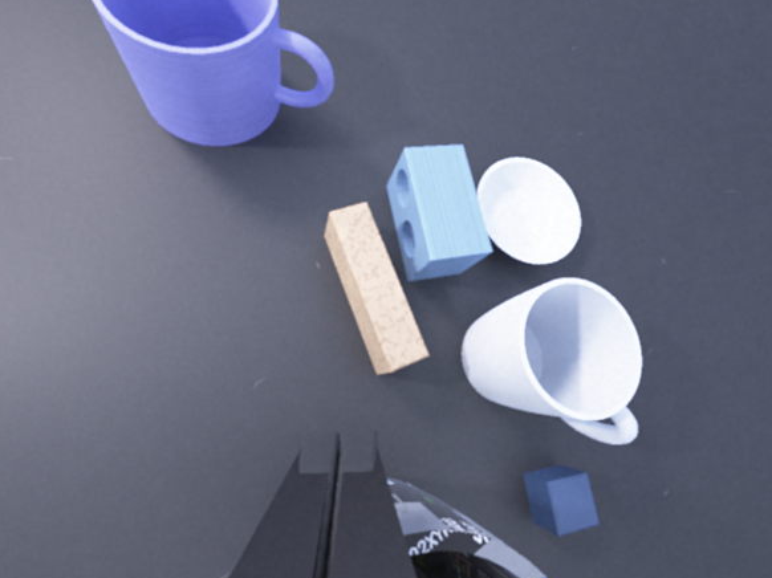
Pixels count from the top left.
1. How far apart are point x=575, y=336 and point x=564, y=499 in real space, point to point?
9.5 centimetres
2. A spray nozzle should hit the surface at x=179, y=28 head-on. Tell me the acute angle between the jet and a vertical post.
90 deg
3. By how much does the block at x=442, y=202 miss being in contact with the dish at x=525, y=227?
1.6 centimetres
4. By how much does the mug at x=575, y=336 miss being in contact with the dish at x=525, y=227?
3.2 centimetres
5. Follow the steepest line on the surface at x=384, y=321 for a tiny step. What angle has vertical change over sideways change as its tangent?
0 deg
